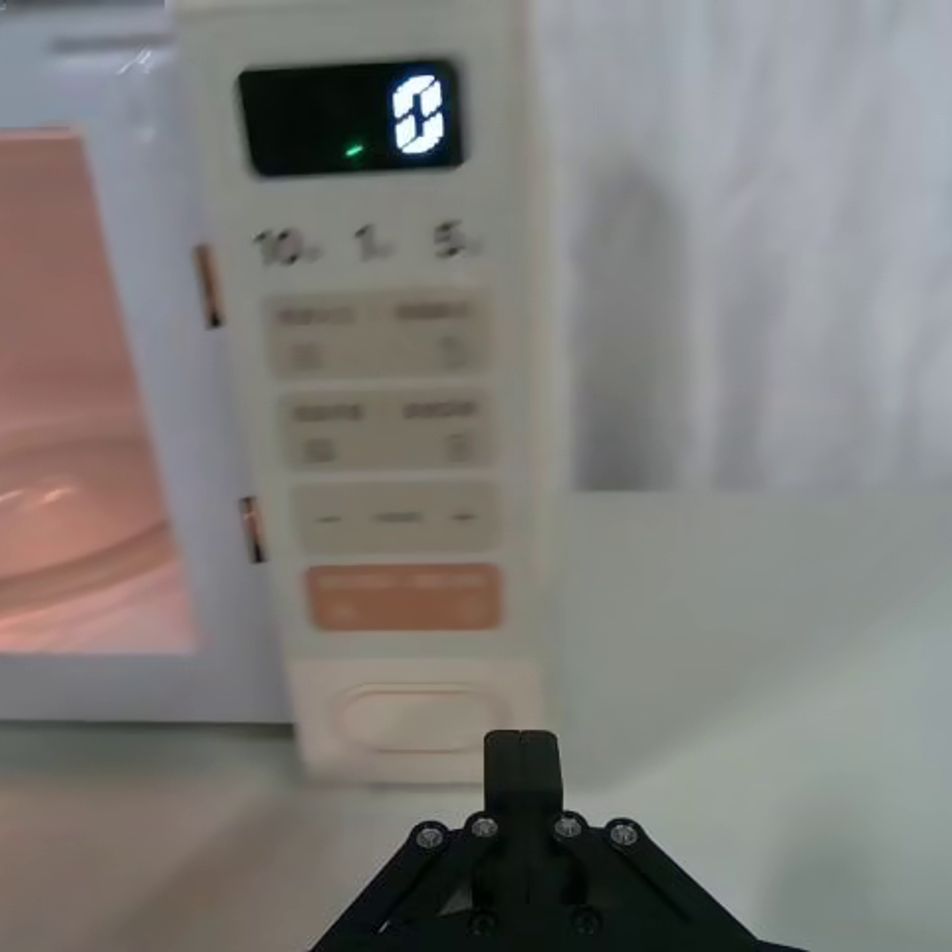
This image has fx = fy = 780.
How much distance separates the camera from the orange button? Give it in centimetres. Number only.
23.4
Measure longest side of the orange button. Give it in centimetres. Number only.
5.8
In three-dimensional space, how far apart are the orange button located at (403,597) and the display located at (348,118)? Give it in centimetres. Number only.
13.1
how long the display is? Give it in centimetres. Number only.
5.1
